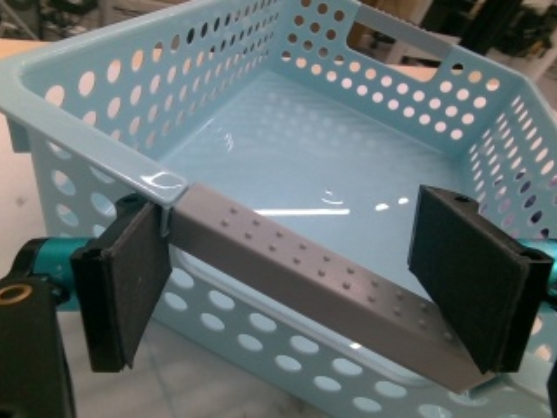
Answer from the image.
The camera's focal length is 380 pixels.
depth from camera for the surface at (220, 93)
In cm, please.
26.8 cm

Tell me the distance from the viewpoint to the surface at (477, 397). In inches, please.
3.8 in

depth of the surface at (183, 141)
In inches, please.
9.3 in

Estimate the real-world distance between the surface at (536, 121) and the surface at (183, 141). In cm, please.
22.8 cm

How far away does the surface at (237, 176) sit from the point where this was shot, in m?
0.231 m

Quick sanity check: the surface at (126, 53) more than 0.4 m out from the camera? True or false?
false

